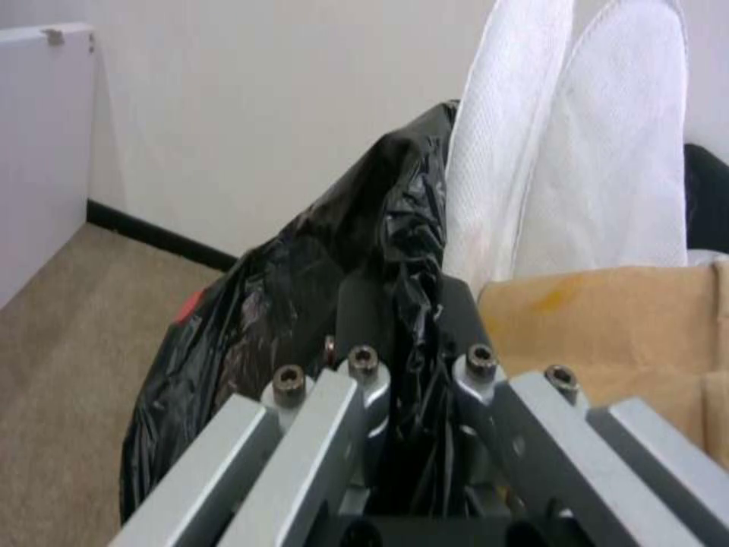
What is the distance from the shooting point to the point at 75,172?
0.88 m

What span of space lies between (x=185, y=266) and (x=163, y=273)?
0.217ft

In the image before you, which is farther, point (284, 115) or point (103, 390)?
point (284, 115)

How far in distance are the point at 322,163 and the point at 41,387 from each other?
28.20 inches

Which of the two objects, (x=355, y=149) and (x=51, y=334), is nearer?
(x=51, y=334)

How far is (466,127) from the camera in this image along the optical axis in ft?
0.42

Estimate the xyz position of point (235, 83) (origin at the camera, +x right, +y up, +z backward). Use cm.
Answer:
(-32.7, 35.7, -93.1)

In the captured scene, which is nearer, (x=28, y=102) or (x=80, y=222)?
(x=28, y=102)

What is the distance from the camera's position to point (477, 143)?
12.9 cm

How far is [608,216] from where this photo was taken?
0.553 feet

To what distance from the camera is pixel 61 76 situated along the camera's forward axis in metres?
0.73

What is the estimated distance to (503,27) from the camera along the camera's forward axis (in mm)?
128

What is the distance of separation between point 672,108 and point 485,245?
0.364 feet

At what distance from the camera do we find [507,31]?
0.13m

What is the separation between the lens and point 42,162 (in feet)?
2.40

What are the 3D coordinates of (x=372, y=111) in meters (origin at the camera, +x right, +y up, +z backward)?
(0.021, 0.331, -1.017)

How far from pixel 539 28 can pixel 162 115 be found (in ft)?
3.28
